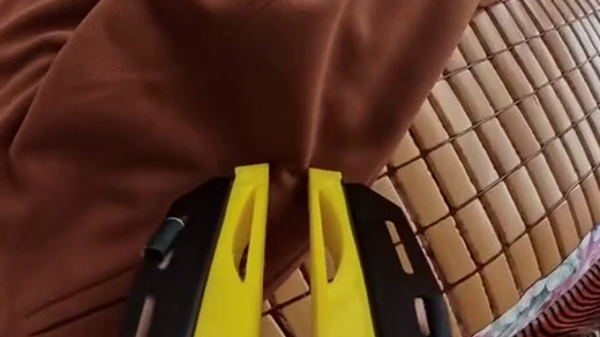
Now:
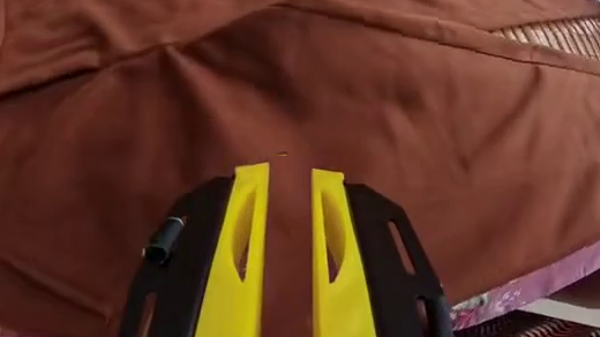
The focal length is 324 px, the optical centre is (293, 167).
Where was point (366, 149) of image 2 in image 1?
[429, 134]
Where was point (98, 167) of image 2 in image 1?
[69, 276]
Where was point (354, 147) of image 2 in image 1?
[415, 136]
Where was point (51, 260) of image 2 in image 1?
out of view
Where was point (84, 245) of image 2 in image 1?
out of view
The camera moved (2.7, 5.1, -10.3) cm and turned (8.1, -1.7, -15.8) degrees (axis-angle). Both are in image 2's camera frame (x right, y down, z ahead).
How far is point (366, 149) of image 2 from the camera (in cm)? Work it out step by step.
In image 1: (429, 134)
Lens distortion: too large to triangulate
Estimated depth ≈ 30.7 cm
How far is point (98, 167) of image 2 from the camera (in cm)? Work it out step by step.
In image 1: (69, 276)
Lens distortion: too large to triangulate
Estimated depth ≈ 26.7 cm
